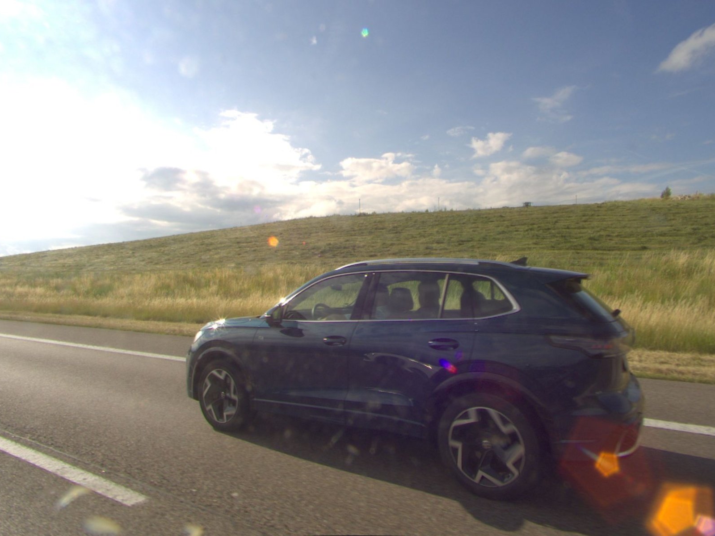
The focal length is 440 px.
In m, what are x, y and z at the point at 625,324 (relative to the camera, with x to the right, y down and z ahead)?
(1.72, 0.35, 2.82)

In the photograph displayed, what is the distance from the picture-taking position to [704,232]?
34.9 meters

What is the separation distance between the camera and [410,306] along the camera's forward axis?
12.2 ft

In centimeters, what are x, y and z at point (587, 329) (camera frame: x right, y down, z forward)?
(148, 38, 283)

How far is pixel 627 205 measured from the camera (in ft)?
204

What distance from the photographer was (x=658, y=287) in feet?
59.0

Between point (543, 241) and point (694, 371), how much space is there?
3330 centimetres

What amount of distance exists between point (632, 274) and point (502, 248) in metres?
15.0

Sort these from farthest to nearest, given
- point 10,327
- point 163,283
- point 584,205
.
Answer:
point 584,205 → point 163,283 → point 10,327

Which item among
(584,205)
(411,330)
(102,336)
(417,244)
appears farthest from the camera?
(584,205)

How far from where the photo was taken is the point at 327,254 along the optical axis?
46.3 m

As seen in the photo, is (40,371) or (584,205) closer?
(40,371)

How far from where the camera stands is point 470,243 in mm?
41385

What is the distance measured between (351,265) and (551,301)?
34.1 metres

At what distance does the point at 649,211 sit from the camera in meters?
52.2

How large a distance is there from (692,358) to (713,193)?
239 feet

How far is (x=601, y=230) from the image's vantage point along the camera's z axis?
134 ft

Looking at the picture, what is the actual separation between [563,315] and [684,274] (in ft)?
79.5

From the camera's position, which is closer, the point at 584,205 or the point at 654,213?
the point at 654,213

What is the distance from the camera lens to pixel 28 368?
7.51 m

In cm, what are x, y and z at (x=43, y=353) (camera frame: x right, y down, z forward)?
(-667, 174, 920)

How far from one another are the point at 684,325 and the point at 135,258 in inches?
2576
